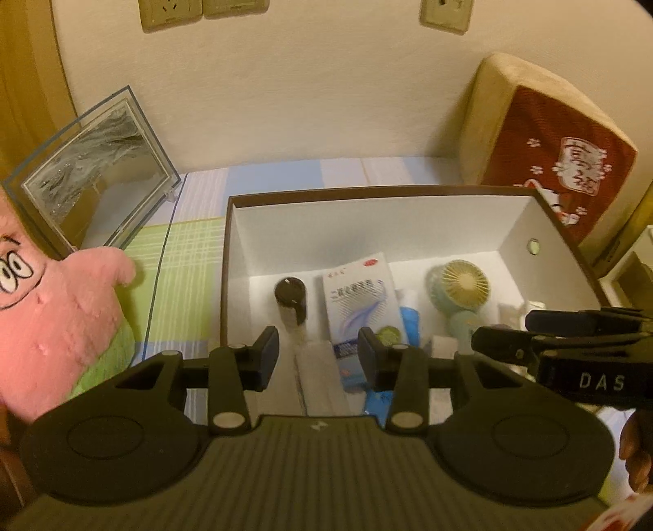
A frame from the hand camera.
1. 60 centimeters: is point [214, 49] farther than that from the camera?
No
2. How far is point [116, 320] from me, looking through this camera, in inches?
Close to 9.0 inches.
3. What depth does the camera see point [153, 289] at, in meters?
I'd estimate 0.322 meters.
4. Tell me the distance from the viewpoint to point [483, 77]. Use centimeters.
36.6 centimeters.
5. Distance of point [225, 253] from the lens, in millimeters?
Somewhere near 217 millimeters.
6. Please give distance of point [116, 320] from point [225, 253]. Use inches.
About 5.1 inches, straight-line.
